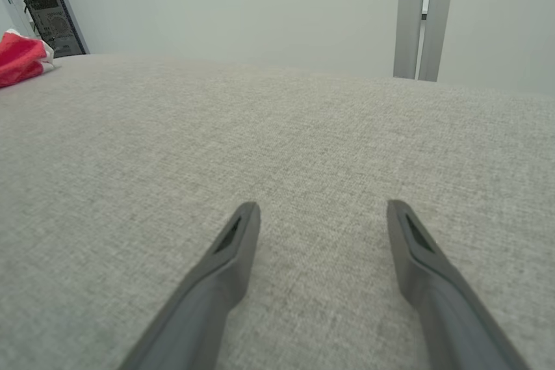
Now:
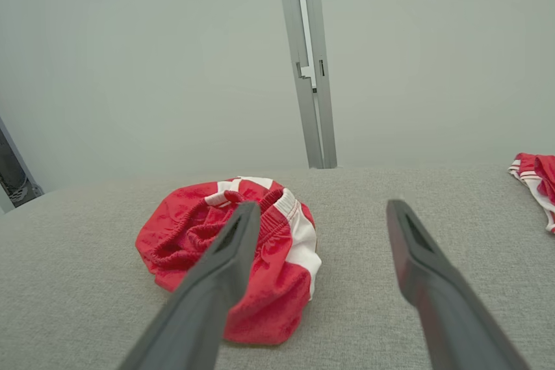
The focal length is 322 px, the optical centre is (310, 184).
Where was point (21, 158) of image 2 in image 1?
[71, 19]
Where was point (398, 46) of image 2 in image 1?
out of view
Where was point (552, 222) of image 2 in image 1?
out of view
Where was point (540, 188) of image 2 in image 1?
out of view
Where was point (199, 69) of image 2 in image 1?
out of view
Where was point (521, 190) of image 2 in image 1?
out of view
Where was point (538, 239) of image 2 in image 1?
out of view
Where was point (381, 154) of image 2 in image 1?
[511, 81]
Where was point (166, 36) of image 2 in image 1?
out of view
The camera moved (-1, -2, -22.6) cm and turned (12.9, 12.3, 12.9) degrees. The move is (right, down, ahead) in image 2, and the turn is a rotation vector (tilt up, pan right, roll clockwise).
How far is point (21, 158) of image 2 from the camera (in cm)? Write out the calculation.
Same point in image 1: (71, 19)
Lens distortion: too large to triangulate
Depth ≈ 105.9 cm
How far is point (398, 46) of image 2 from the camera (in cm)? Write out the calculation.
Same point in image 1: out of view, so can't triangulate
Depth ≈ 67.8 cm
